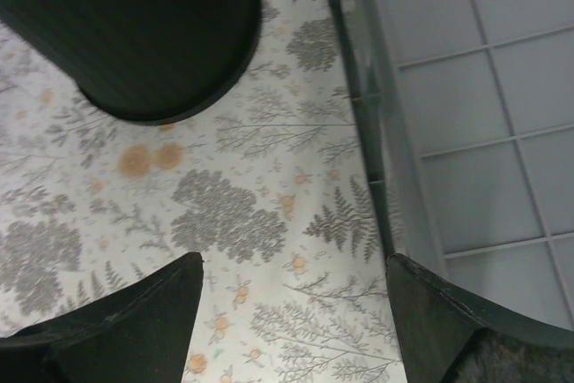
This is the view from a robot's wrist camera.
Q1. Going 20 in along the direction the fingers point: short of the black ribbed bin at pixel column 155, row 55 still?
A) No
B) Yes
A1. A

Q2. Would you need to slide right to line up with the black ribbed bin?
A) Yes
B) No
A2. B

